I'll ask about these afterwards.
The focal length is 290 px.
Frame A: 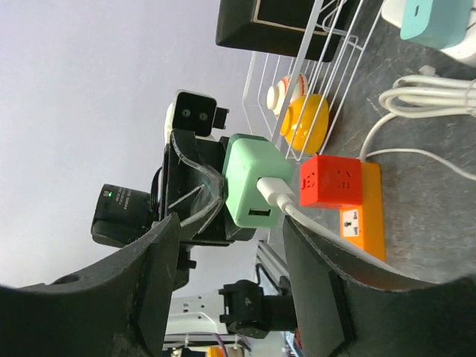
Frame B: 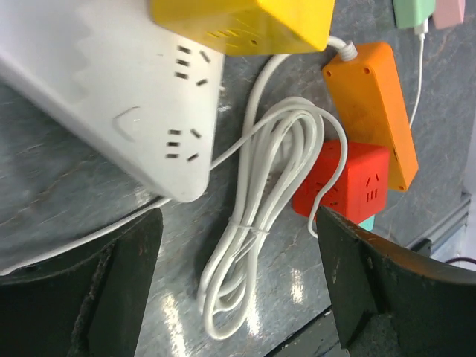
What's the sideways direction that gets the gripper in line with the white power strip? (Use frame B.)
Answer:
left
